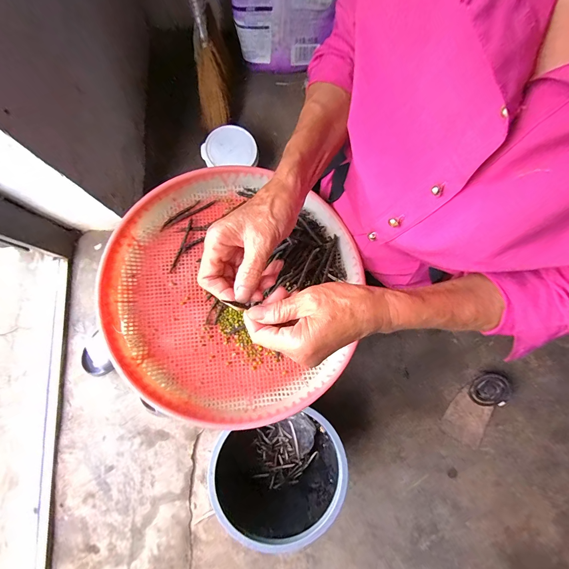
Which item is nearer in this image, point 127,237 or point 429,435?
point 127,237

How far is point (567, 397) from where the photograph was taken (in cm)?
83.8

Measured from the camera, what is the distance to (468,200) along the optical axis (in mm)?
230

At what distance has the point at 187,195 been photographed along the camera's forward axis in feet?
1.450

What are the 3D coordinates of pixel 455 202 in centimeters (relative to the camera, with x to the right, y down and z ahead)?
(13.7, -6.6, 23.8)

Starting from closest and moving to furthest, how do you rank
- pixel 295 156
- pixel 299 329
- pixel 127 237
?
pixel 299 329
pixel 295 156
pixel 127 237

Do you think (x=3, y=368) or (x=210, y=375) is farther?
(x=3, y=368)

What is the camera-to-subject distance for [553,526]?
0.785m

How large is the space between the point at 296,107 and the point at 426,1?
0.918 m

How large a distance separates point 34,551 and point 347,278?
969mm

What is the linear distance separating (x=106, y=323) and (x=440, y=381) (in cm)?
85.0

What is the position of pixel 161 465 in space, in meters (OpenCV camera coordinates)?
(-0.321, 0.472, 0.777)

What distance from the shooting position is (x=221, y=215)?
45.9 cm

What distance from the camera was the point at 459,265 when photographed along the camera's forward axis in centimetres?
26.3

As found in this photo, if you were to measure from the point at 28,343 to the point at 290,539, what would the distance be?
0.803m

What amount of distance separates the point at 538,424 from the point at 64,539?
1266 millimetres

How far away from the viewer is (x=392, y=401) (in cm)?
84.1

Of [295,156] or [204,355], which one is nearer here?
[295,156]

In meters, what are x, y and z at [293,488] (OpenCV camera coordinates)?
(0.020, 0.473, 0.689)

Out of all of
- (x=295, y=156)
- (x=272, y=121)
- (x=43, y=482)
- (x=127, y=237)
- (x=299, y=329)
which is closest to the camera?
(x=299, y=329)

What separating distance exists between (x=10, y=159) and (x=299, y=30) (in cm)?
86.0

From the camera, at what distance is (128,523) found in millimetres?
741

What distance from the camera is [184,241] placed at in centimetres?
43.7
